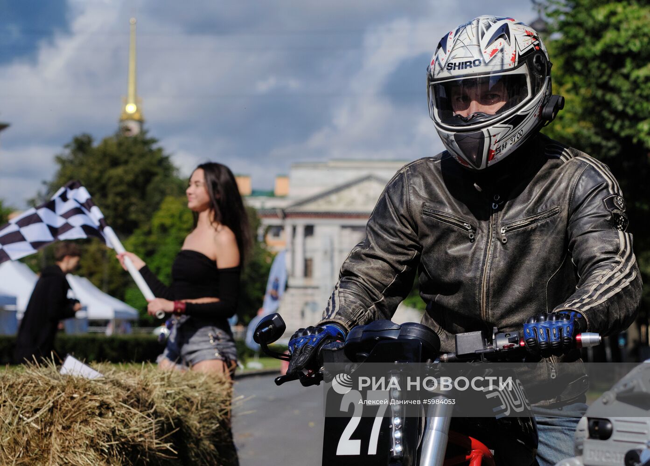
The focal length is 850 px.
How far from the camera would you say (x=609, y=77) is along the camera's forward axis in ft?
53.8

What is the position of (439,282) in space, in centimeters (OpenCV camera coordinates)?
(38, 16, 283)

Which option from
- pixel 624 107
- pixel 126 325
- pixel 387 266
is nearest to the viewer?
pixel 387 266

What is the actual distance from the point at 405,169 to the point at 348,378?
1123 mm

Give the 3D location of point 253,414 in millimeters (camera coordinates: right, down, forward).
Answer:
(-1049, 2671, 12531)

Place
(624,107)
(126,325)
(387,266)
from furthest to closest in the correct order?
(126,325)
(624,107)
(387,266)

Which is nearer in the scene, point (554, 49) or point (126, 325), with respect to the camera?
point (554, 49)

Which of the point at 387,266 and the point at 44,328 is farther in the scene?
the point at 44,328

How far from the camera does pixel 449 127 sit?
109 inches

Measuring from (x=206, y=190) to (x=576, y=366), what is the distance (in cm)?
388

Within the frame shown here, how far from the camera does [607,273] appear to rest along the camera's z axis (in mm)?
2438

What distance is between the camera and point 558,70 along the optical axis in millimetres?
21344

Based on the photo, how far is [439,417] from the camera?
6.82 feet

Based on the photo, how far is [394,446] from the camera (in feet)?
6.63

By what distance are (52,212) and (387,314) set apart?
536cm

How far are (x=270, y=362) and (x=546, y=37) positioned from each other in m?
22.8

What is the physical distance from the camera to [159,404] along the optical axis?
15.1 feet

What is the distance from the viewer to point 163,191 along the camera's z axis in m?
65.8

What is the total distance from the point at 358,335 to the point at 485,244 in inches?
32.3

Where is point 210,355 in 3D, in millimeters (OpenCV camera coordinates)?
(-764, 822, 5699)

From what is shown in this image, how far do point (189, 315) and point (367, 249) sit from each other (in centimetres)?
294

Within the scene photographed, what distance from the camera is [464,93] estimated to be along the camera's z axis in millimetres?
2779
